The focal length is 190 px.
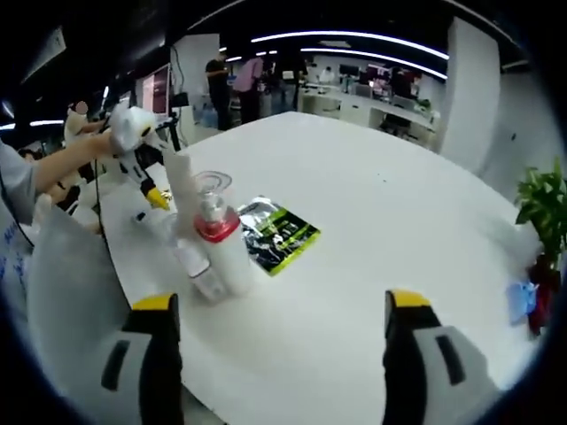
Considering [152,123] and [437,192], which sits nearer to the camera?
[152,123]

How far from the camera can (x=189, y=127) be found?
1.788 m

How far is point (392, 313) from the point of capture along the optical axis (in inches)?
2.86

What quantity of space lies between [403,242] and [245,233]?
0.292m

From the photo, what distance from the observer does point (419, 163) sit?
22.31 inches

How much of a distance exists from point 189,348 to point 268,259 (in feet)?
0.586

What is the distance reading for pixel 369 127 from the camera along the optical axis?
6.466 ft

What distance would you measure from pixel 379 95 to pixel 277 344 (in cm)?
481.9

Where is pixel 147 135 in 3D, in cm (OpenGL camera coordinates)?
(-23.5, 13.4, -24.2)

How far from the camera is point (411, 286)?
8.90 inches

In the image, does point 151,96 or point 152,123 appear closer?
point 152,123

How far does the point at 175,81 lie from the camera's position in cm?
290.2

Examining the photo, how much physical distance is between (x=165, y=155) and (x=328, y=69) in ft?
17.925

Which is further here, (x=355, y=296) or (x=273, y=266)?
(x=273, y=266)

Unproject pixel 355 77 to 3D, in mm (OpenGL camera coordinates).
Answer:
(1857, 3404, -3543)

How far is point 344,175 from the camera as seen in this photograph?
18.29 inches

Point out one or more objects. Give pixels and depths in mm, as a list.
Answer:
- sachet [279,232]: 319 mm

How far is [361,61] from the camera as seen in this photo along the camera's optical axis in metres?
3.228
